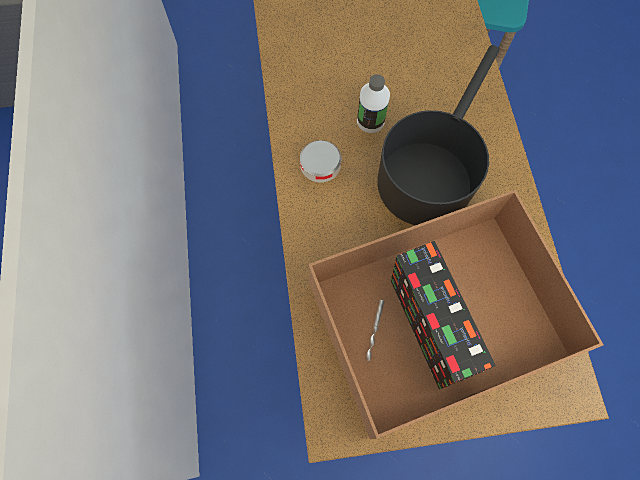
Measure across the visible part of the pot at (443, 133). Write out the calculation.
Actual size ~ 17.3 cm
Edge pixels: (390, 129), (481, 137)
Apparent size = sqrt((481 - 390)**2 + (137 - 129)**2) = 91 px
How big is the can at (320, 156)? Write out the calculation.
Actual size ~ 8.9 cm
Edge pixels: (320, 140), (320, 182)
Apparent size = 182 - 140 = 42 px
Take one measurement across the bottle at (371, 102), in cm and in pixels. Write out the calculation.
Actual size ~ 5.8 cm
Edge pixels: (359, 101), (387, 105)
Apparent size = sqrt((387 - 359)**2 + (105 - 101)**2) = 28 px
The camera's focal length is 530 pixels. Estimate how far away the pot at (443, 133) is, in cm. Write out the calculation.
Depth = focal length * actual size / apparent size = 530 * 17.3 / 91 = 100.8 cm
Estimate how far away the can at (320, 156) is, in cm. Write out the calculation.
Depth = focal length * actual size / apparent size = 530 * 8.9 / 42 = 112.3 cm
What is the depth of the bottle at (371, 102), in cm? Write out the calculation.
Depth = focal length * actual size / apparent size = 530 * 5.8 / 28 = 109.8 cm
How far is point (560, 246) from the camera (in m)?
1.726
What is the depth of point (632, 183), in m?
1.808
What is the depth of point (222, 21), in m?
2.056
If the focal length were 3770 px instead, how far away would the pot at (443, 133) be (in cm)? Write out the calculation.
Depth = focal length * actual size / apparent size = 3770 * 17.3 / 91 = 716.7 cm
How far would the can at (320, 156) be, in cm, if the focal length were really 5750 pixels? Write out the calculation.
Depth = focal length * actual size / apparent size = 5750 * 8.9 / 42 = 1218.5 cm
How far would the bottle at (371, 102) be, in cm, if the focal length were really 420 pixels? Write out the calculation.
Depth = focal length * actual size / apparent size = 420 * 5.8 / 28 = 87.0 cm
